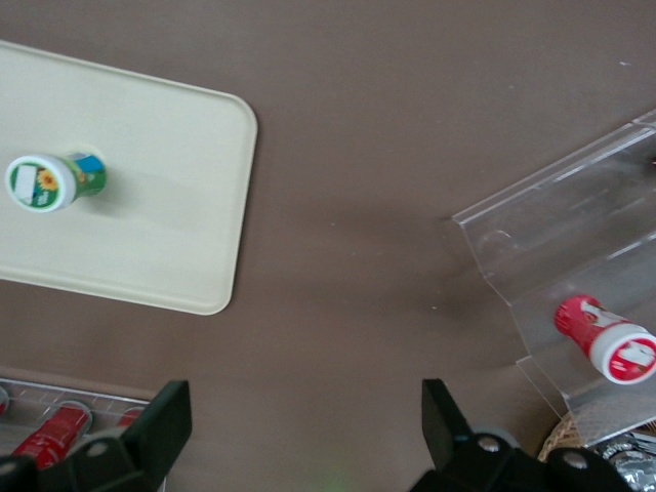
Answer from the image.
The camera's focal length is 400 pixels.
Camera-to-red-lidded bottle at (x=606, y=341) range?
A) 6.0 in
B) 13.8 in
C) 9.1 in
B) 13.8 in

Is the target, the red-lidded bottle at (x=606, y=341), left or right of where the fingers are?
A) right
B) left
A) right

